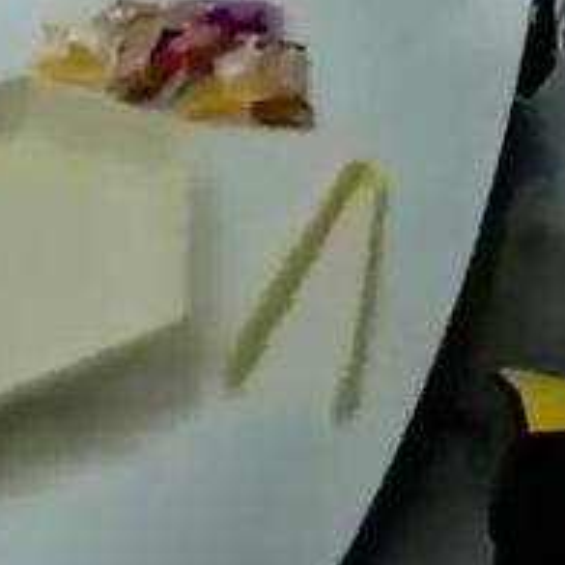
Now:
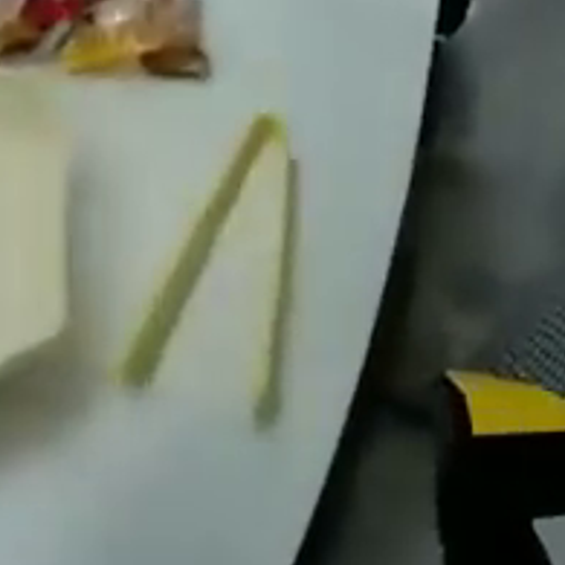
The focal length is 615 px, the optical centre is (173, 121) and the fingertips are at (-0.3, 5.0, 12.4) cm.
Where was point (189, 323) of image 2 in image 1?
[280, 336]
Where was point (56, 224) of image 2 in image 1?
[175, 245]
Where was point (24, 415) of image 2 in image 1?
[130, 408]
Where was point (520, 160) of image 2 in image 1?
out of view
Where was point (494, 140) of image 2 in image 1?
out of view
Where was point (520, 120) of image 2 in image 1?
out of view
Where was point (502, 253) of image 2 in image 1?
out of view
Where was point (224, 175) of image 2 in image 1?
[320, 210]
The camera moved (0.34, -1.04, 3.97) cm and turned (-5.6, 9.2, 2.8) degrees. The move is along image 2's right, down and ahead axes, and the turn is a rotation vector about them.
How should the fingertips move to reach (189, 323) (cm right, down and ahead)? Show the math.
Match in image 1: (280, 336)
Lens distortion: too large to triangulate
Depth by eye: about 21.6 cm
Right of the camera: about 0.6 cm
Down from the camera: about 7.4 cm
Offset = (right, down, depth) - fingertips = (0.6, 7.4, 21.6) - (-0.3, 5.0, 12.4) = (0.9, 2.4, 9.2) cm
Would closing now pinch that exact spot? no
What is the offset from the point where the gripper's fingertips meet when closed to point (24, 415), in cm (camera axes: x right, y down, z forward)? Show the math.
Match in image 1: (130, 408)
Lens distortion: too large to triangulate
Depth by eye: about 18.4 cm
Right of the camera: about -5.0 cm
Down from the camera: about 9.8 cm
Offset = (right, down, depth) - fingertips = (-5.0, 9.8, 18.4) - (-0.3, 5.0, 12.4) = (-4.7, 4.8, 6.0) cm
Would closing now pinch that exact spot? no
